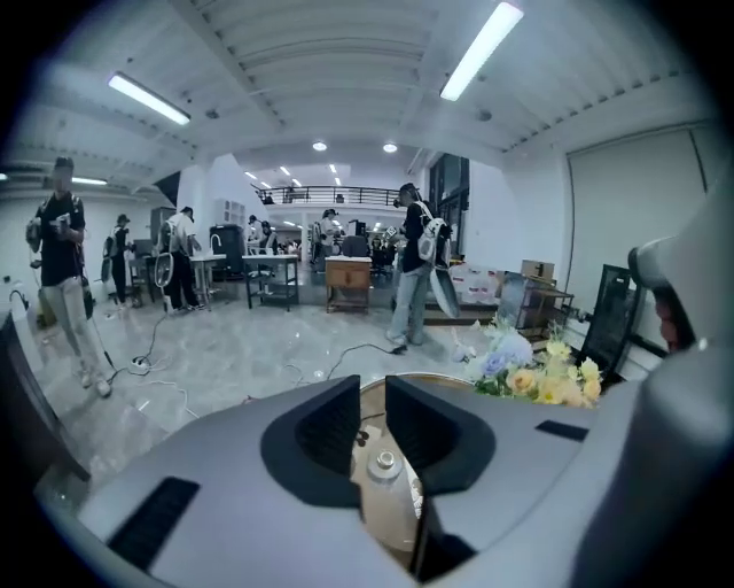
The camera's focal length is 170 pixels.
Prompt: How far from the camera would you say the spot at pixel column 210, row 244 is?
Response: Close to 86.2 inches.

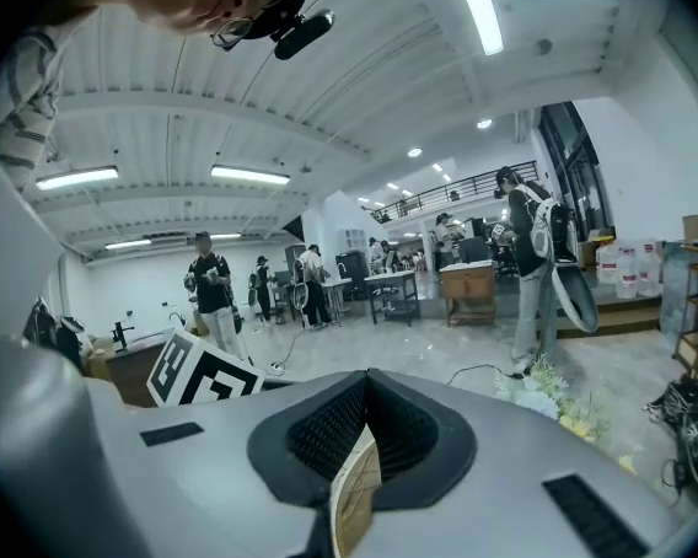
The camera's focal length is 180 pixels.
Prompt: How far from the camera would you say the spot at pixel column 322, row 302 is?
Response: Close to 133.4 inches.

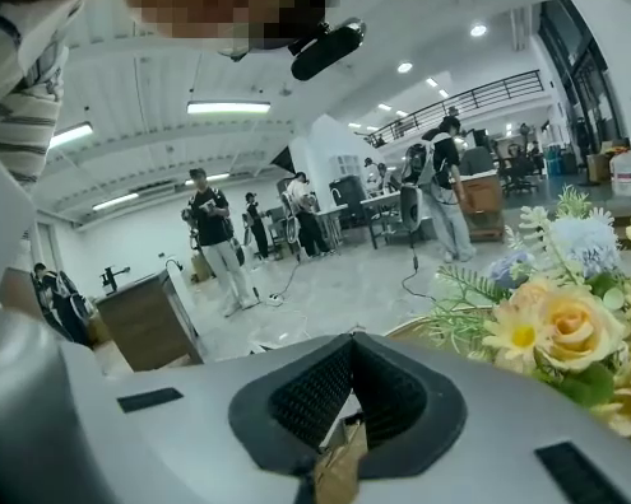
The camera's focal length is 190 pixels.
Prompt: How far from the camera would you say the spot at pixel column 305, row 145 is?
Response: Close to 141.6 inches.

